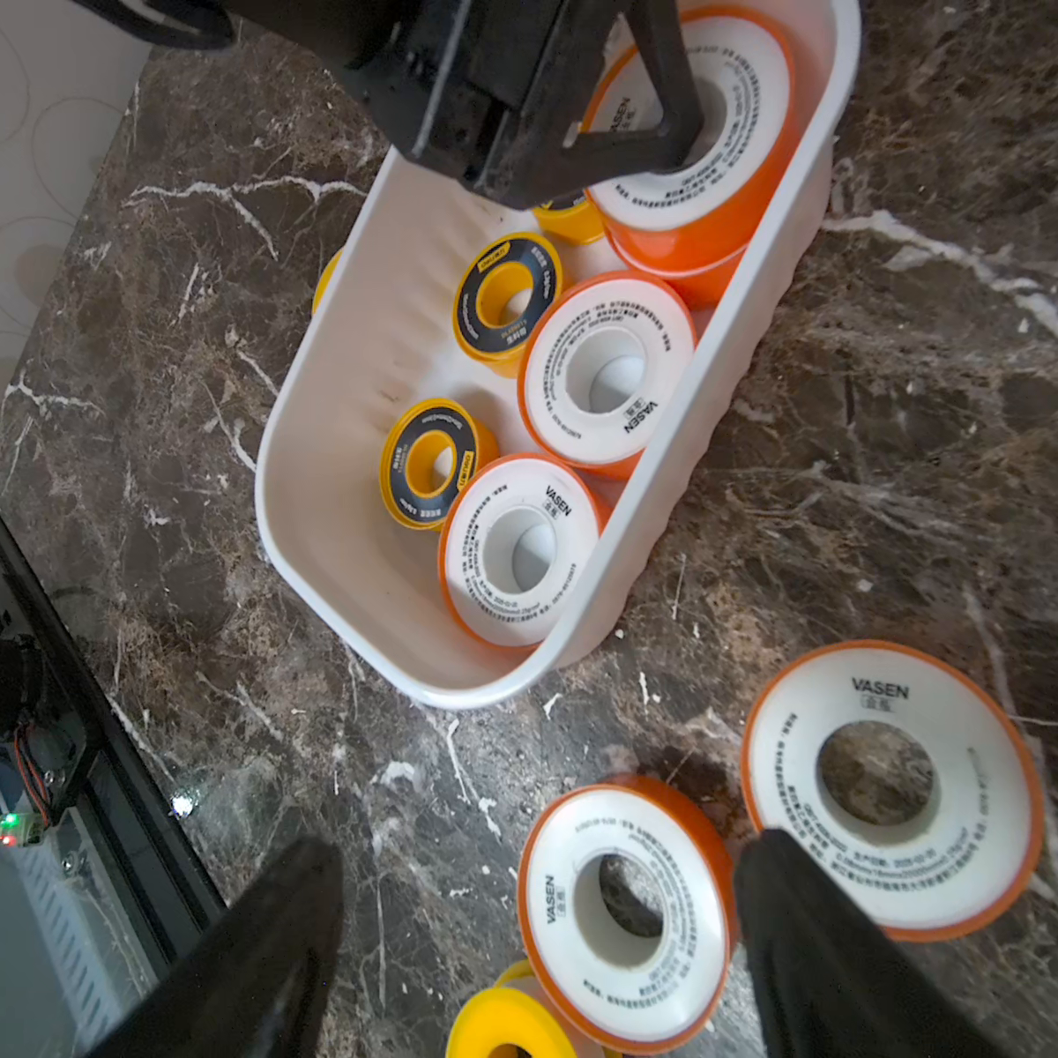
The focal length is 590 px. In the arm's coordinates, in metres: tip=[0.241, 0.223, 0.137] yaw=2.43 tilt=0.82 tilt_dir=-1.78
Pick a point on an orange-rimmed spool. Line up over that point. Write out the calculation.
Orange-rimmed spool: at (679, 218)
Going straight down, the gripper lands at: (710, 764)
Error right in the image ≈ 0.011 m, ignoring height (the point only appears left of the landing spot because of the viewpoint)
Error up in the image ≈ 0.160 m
Image right, in the arm's axes = (cos(yaw), sin(yaw)) = (cos(2.43), sin(2.43)) = (-0.757, 0.653)
Image up, in the arm's axes = (-sin(yaw), cos(yaw)) = (-0.653, -0.757)
Move = error right * image right + error up * image up = 0.011 * (-0.757, 0.653) + 0.160 * (-0.653, -0.757) = (-0.113, -0.114) m
Goal = tip + move = (0.241, 0.223) + (-0.113, -0.114) = (0.128, 0.109) m
Distance to move = sqrt((-0.113)^2 + (-0.114)^2) = 0.161 m
Lined up already (within 0.02 m)? 0.161 >= 0.02, so no
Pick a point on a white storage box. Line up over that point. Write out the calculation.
White storage box: at (379, 358)
Going straight down, the gripper lands at: (710, 764)
Error right in the image ≈ -0.132 m
Error up in the image ≈ 0.157 m
Image right, in the arm's axes = (cos(yaw), sin(yaw)) = (cos(2.43), sin(2.43)) = (-0.757, 0.653)
Image up, in the arm's axes = (-sin(yaw), cos(yaw)) = (-0.653, -0.757)
Move = error right * image right + error up * image up = -0.132 * (-0.757, 0.653) + 0.157 * (-0.653, -0.757) = (-0.003, -0.205) m
Goal = tip + move = (0.241, 0.223) + (-0.003, -0.205) = (0.238, 0.018) m
Distance to move = sqrt((-0.003)^2 + (-0.205)^2) = 0.205 m
Lined up already (within 0.02 m)? 0.205 >= 0.02, so no
